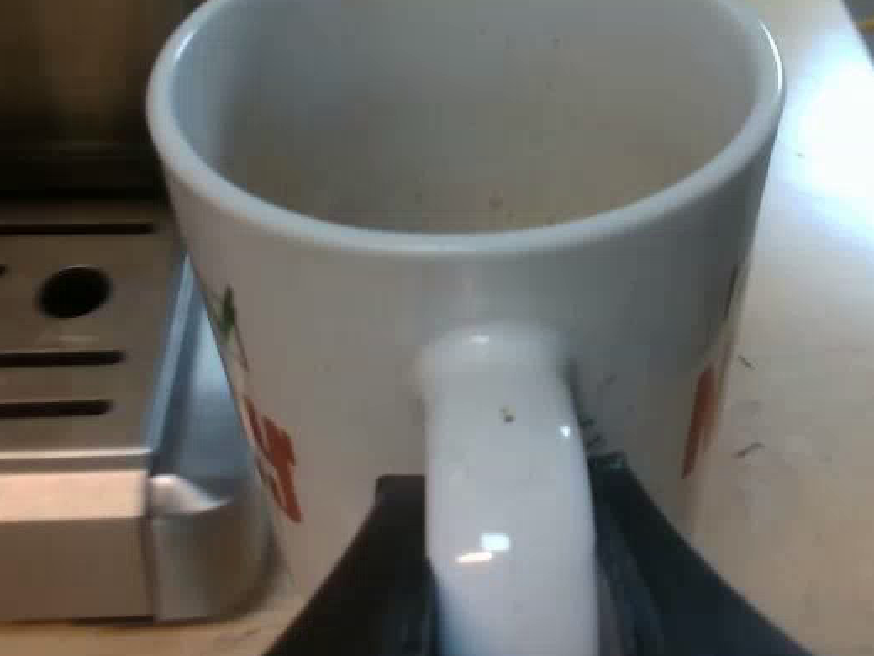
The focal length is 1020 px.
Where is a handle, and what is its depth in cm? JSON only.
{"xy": [501, 460], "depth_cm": 9.9}
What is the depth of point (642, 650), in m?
0.077
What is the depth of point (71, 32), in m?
0.294
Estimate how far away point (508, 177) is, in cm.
18.7
